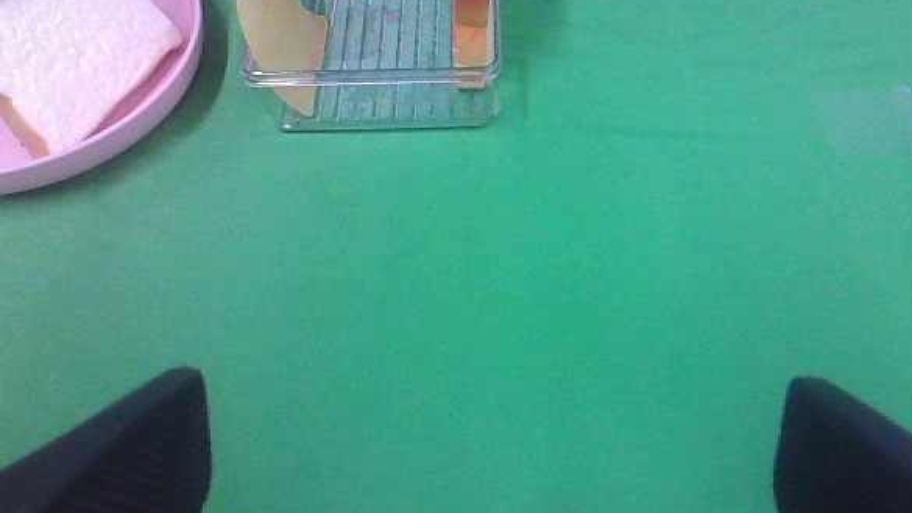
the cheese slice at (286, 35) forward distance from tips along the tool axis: 13.3 inches
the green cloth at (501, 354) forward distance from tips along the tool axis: 8.1 inches
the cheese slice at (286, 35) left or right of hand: left
